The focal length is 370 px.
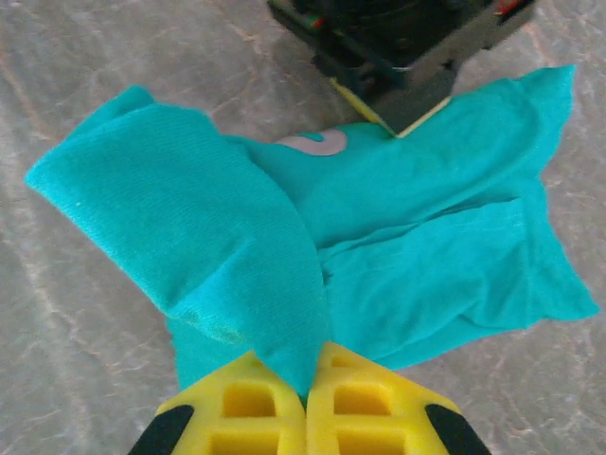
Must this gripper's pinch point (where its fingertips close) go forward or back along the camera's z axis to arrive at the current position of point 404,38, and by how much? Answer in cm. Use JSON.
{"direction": "forward", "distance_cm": 3.5}

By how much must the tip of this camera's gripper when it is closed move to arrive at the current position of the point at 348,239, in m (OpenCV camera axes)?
(0.024, -0.027, 0.122)

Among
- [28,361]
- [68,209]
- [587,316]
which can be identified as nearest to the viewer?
[68,209]

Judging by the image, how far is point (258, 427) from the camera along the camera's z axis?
58mm

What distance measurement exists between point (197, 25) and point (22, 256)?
15.6 cm

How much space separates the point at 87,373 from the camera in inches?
7.66

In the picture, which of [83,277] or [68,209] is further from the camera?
[83,277]

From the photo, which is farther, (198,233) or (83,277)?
(83,277)

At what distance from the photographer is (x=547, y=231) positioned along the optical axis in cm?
24.9

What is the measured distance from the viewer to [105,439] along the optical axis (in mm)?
196

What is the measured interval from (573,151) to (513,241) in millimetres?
93

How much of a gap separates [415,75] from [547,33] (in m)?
0.21

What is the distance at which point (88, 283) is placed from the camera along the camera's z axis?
19.5cm

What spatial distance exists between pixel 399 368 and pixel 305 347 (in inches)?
6.70

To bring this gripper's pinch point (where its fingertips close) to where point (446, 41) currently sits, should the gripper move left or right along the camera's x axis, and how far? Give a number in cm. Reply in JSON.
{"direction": "right", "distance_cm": 4.7}

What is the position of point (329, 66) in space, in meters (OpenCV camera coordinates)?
(0.011, -0.076, 0.179)

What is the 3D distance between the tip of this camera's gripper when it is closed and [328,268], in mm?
117

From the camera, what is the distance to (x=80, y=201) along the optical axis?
2.52 inches

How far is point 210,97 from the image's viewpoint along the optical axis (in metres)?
0.21

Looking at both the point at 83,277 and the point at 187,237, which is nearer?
the point at 187,237

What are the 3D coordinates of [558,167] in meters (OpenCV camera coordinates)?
(0.183, -0.041, 0.266)

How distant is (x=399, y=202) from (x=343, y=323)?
0.08 m

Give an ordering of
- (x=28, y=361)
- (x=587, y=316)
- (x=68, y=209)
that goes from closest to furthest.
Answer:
(x=68, y=209), (x=28, y=361), (x=587, y=316)

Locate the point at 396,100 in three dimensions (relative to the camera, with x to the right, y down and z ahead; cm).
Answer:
(4.2, -5.7, 17.1)

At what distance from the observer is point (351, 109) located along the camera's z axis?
0.756ft

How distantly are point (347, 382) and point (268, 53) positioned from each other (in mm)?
200

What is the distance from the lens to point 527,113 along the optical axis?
23.4cm
